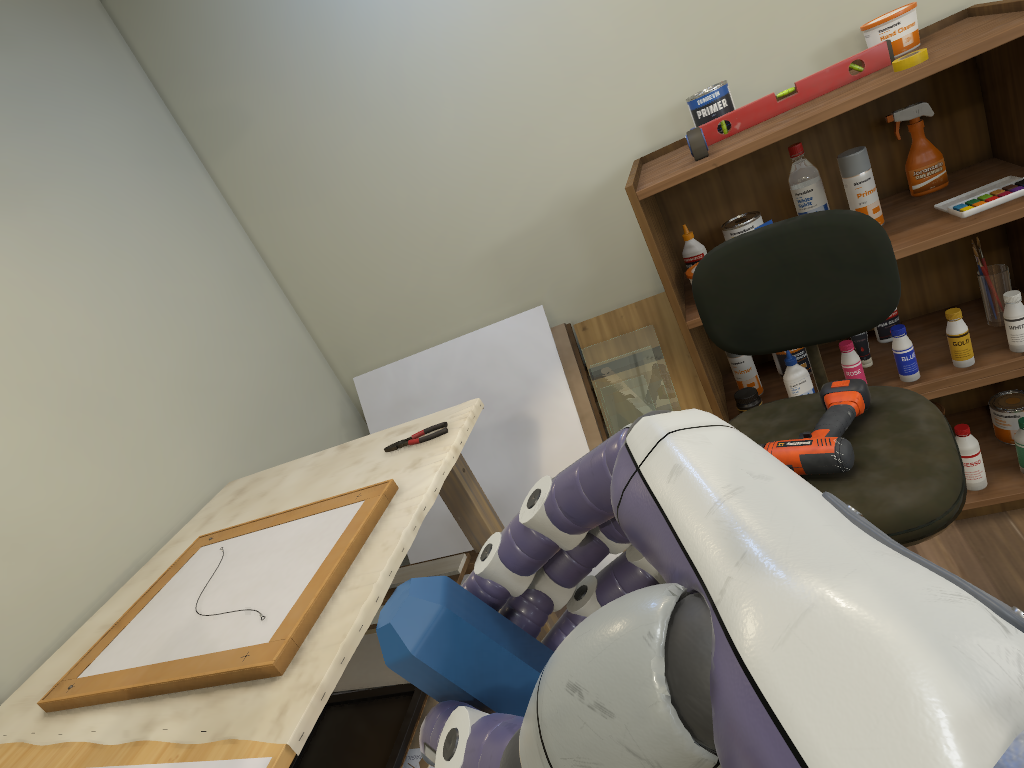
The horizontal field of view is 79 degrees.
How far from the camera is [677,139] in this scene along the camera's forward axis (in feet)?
5.806

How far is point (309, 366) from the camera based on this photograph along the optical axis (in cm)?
230.8

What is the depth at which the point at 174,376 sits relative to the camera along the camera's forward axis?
70.13 inches

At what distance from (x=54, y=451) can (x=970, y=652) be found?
1771mm

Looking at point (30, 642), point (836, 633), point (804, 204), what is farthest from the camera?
point (804, 204)

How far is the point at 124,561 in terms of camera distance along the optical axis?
1502mm

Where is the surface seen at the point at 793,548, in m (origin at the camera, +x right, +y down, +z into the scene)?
(0.039, 0.023, 0.086)

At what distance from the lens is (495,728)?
13.2 cm

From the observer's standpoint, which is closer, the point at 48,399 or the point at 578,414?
the point at 48,399

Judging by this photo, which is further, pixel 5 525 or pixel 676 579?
pixel 5 525

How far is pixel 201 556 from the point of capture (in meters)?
1.325

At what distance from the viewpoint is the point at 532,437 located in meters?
2.111

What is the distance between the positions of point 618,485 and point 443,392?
211.5 centimetres

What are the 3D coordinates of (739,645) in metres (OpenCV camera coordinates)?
(0.029, 0.034, 0.080)

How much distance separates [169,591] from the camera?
1.238m

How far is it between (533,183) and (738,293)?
3.041ft

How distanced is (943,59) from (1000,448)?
110.4cm

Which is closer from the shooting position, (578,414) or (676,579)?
(676,579)

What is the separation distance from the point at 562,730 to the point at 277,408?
7.081ft

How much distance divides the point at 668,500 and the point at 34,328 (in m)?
1.808

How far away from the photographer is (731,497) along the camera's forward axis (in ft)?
0.333

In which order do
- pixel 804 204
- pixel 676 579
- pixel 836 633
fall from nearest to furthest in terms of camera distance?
1. pixel 836 633
2. pixel 676 579
3. pixel 804 204

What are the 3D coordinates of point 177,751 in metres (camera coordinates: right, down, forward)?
(-0.441, 0.485, 0.815)
